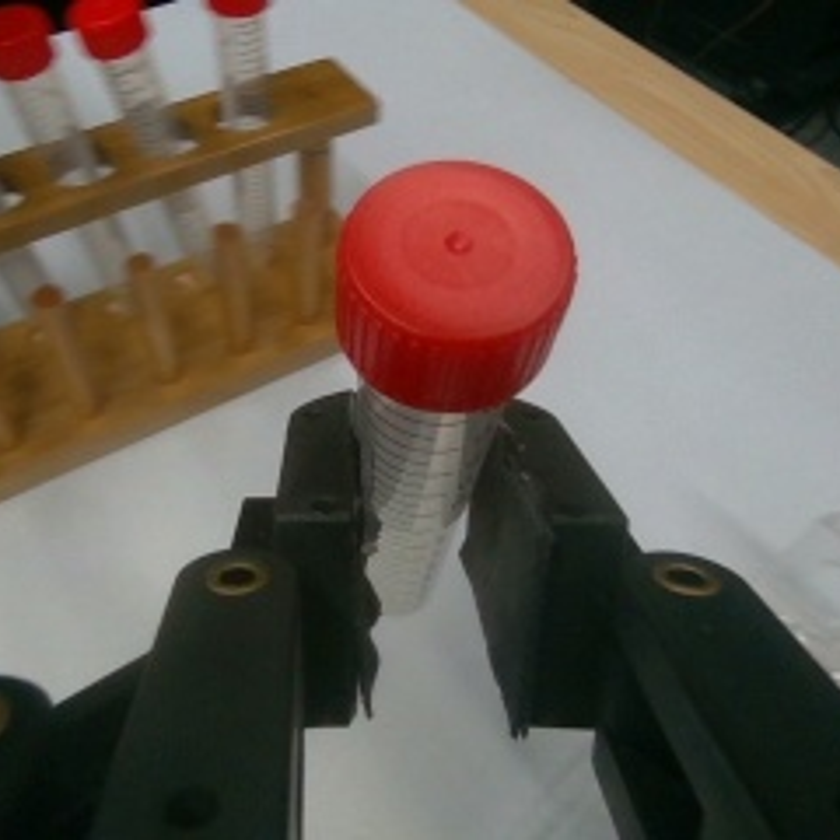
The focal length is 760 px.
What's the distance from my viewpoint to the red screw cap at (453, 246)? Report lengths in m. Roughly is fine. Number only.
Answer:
0.05
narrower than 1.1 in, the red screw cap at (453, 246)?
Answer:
yes
